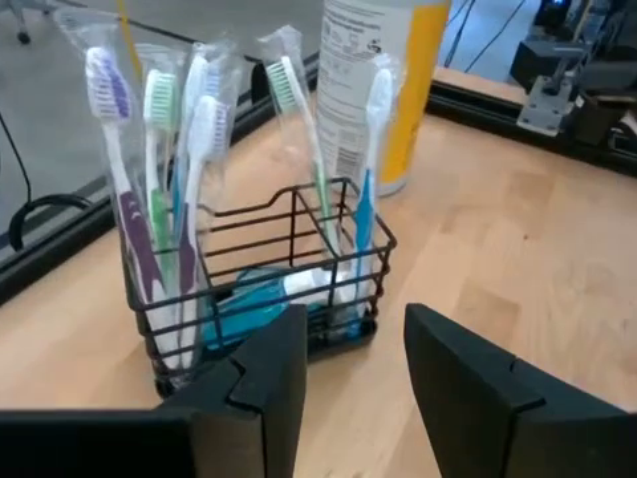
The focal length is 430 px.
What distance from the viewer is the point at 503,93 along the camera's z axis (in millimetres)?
648

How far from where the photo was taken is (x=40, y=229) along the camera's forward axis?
1.486 metres

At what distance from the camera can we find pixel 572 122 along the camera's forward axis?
53.6cm

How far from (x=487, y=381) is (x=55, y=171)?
82.07 inches

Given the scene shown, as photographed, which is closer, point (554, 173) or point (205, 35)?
point (554, 173)

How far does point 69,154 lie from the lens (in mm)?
1882

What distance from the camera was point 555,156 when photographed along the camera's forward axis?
0.539 meters

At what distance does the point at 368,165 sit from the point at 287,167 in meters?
0.240

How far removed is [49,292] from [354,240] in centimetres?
24.3

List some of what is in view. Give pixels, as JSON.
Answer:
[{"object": "basket", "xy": [262, 287]}]

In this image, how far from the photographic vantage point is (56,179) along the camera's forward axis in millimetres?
1751

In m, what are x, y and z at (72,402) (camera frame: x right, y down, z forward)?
(-0.157, 0.105, 0.269)

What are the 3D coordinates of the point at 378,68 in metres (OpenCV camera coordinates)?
(0.032, -0.091, 0.231)

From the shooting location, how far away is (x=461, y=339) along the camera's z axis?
83 millimetres

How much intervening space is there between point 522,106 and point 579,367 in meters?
0.397

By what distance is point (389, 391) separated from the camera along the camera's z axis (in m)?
0.292

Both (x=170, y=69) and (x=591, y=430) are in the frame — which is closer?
(x=591, y=430)

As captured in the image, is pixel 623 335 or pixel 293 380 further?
pixel 623 335
